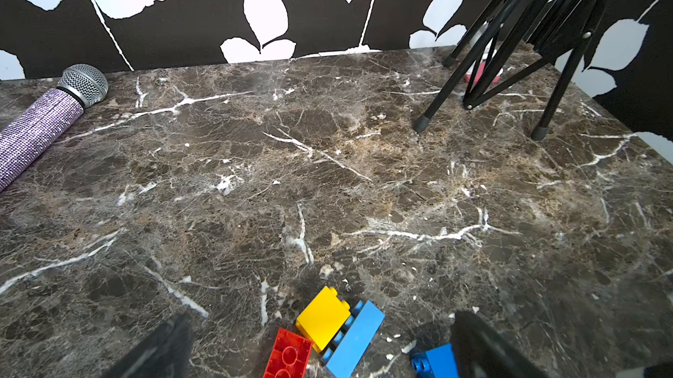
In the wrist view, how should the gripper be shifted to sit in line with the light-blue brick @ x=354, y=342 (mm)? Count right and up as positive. (32, -137)
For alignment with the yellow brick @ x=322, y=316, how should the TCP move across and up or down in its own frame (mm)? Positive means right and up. (5, -126)
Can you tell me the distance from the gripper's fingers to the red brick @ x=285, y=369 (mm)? 170
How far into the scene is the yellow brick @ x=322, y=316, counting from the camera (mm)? 237
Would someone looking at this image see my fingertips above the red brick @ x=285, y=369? yes
